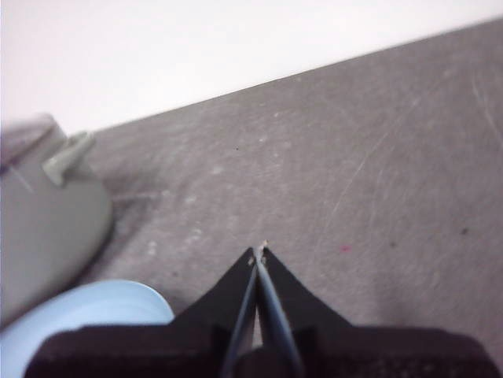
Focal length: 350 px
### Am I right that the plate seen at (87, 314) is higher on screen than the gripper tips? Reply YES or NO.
NO.

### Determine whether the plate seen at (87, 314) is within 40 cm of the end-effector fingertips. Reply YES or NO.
YES.

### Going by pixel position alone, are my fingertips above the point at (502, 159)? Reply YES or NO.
NO.

